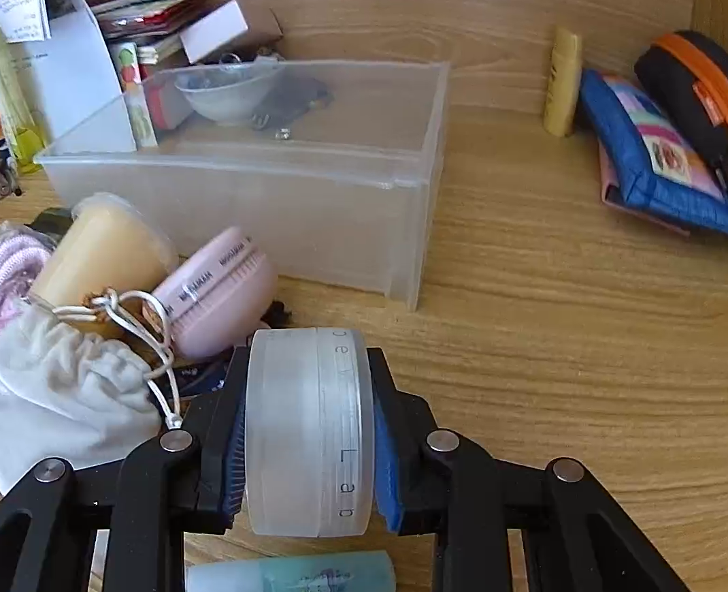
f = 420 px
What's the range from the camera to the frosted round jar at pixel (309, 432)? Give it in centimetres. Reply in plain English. In this image, the depth of the frosted round jar at pixel (309, 432) is roughly 9.2 centimetres.
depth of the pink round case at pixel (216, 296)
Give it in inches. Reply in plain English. Seen from the camera, the pink round case at pixel (216, 296) lies at a depth of 6.2 inches.
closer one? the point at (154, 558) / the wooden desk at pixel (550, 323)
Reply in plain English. Of the wooden desk at pixel (550, 323) and the point at (154, 558), the one nearer the lens is the point at (154, 558).
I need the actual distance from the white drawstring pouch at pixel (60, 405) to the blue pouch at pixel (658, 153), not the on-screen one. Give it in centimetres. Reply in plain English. A string stretched from the white drawstring pouch at pixel (60, 405) to the blue pouch at pixel (658, 153) would measure 35.0 centimetres.
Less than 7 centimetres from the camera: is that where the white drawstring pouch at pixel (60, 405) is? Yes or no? No
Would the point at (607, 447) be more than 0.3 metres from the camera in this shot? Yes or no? No
